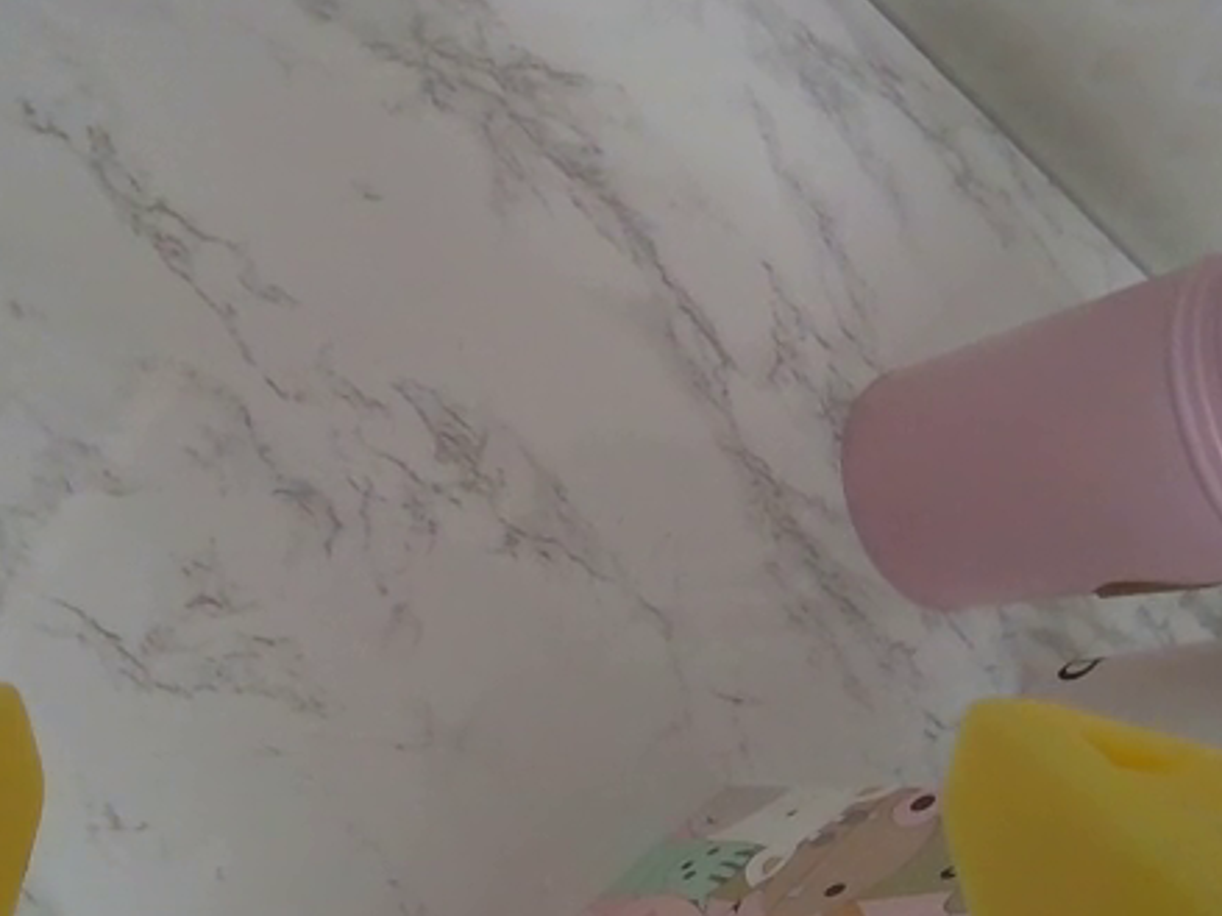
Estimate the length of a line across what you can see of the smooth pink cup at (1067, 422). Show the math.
Actual size ≈ 9.7 cm
Edges: (1034, 323), (1121, 581)
Size in the image = √((1121 − 1034)² + (581 − 323)²) = 272 px
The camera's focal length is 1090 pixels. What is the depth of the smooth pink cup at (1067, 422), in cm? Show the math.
Distance from the camera = focal length × actual size ÷ size in the image = 1090 × 9.7 ÷ 272 = 38.9 cm
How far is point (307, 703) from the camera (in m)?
0.316
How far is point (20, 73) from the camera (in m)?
0.320
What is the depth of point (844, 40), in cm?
52.4
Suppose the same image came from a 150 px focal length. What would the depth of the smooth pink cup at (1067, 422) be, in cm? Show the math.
Distance from the camera = focal length × actual size ÷ size in the image = 150 × 9.7 ÷ 272 = 5.3 cm
